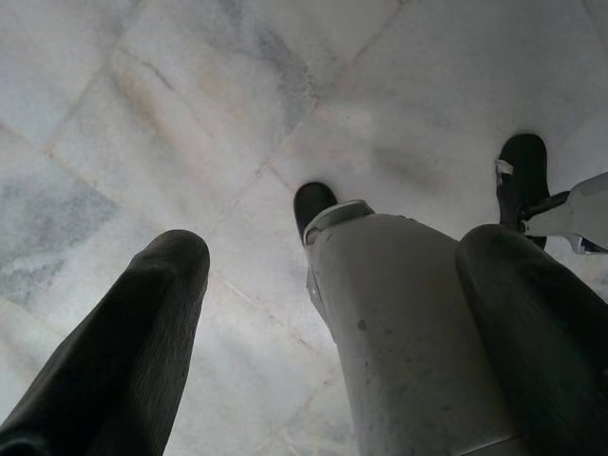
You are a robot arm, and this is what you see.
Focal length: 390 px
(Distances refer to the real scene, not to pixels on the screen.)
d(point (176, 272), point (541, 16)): 61.9 cm
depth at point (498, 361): 8.1 cm
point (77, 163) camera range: 54.8 cm
